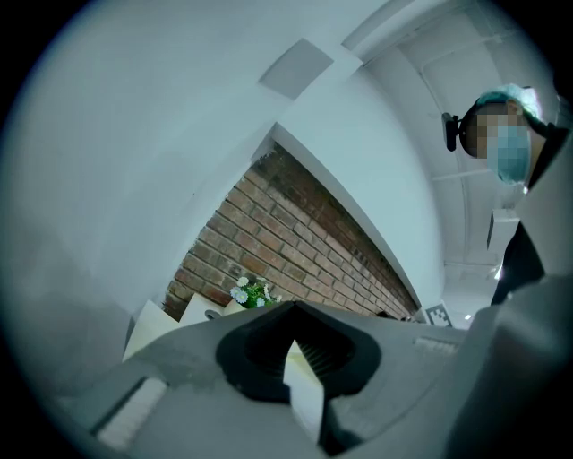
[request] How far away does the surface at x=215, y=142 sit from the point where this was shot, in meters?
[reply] 0.275m.
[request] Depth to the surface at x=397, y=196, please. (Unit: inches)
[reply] 25.9in.
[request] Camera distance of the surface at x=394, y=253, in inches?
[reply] 27.9in.
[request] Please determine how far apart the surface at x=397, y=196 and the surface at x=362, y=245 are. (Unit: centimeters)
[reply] 36.2cm.
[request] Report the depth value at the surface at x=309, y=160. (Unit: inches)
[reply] 19.2in.
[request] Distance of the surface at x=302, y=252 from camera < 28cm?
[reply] No.
